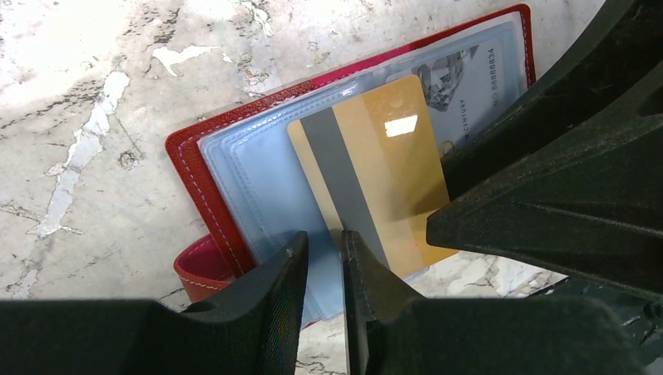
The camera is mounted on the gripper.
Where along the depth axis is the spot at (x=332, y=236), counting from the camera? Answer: 15.1 centimetres.
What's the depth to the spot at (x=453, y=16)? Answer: 15.1 centimetres.
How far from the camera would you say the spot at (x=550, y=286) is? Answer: 22.3 centimetres.
